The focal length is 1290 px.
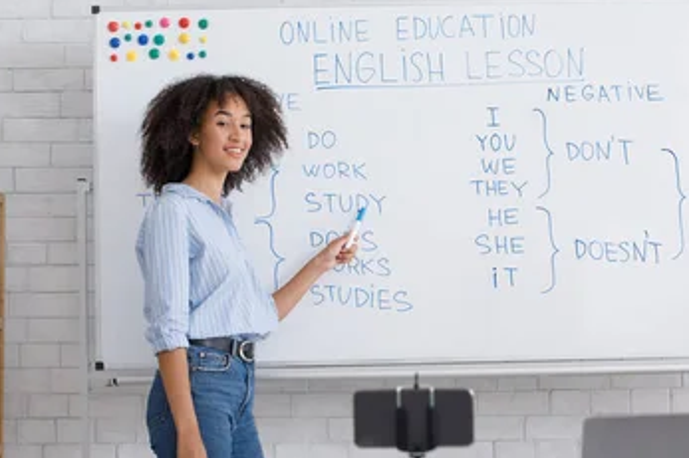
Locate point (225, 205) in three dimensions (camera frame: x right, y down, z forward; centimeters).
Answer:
(-28, -6, 304)

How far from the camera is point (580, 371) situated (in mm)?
3315

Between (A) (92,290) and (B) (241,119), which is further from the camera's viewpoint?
(A) (92,290)

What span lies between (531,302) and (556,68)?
0.62m

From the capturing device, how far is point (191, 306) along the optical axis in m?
2.83

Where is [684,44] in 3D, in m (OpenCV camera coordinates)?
(0.90, -0.49, 3.37)

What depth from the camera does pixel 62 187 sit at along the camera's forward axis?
3.62 metres

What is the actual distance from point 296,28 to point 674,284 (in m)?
1.20

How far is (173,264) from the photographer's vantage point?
2.72 m

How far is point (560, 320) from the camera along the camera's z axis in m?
3.33

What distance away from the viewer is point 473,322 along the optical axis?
3340mm

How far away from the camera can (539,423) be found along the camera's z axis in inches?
140

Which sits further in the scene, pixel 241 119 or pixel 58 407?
pixel 58 407

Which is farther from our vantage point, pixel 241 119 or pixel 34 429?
pixel 34 429

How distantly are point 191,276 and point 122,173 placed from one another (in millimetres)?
670

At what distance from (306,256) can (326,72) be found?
1.60ft

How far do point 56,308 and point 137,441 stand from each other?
0.43 m

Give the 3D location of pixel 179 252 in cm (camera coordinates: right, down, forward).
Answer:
(-35, 5, 274)

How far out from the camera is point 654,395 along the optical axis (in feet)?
11.7

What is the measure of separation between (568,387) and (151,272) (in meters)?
1.36

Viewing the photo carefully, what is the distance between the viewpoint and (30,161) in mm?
3632
